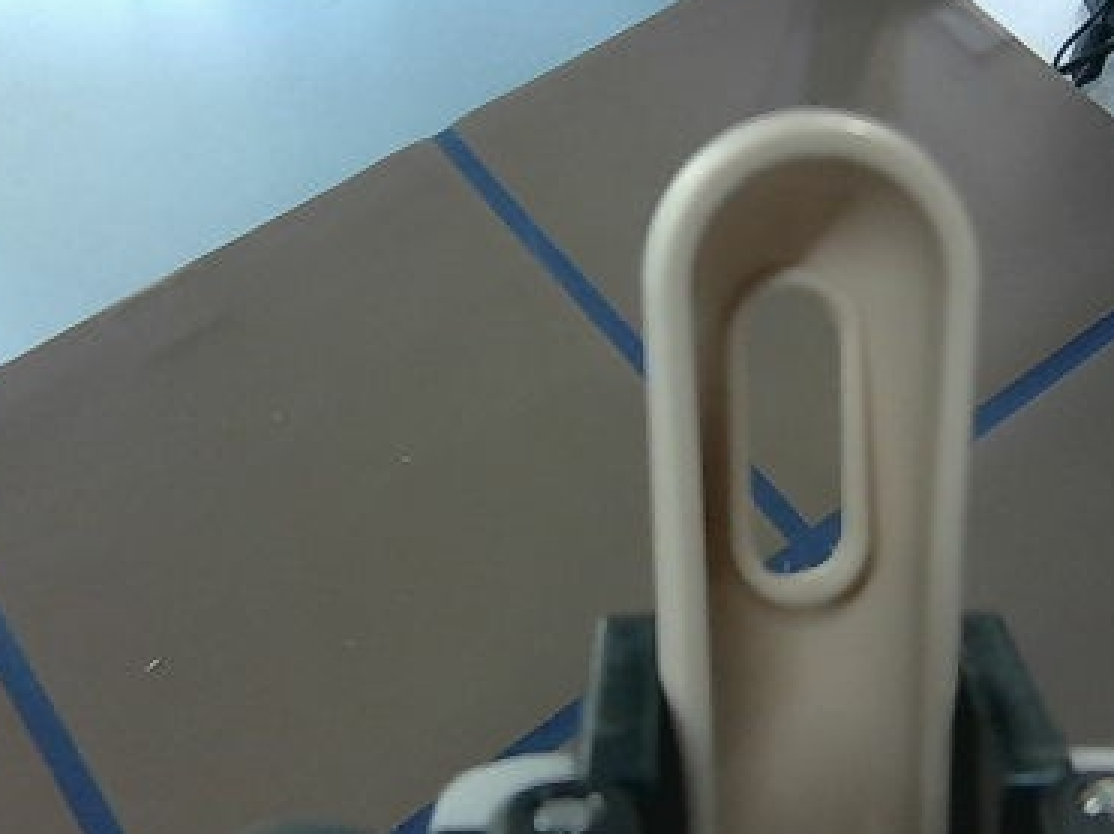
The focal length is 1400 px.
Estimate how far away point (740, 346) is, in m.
0.143
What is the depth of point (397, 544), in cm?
48.6
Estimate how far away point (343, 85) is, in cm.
166.7
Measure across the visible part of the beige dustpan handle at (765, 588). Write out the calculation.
Actual size ≈ 2.9 cm
Endpoints: (659, 588), (959, 588)
Size in the image = 959 - 659 = 300 px
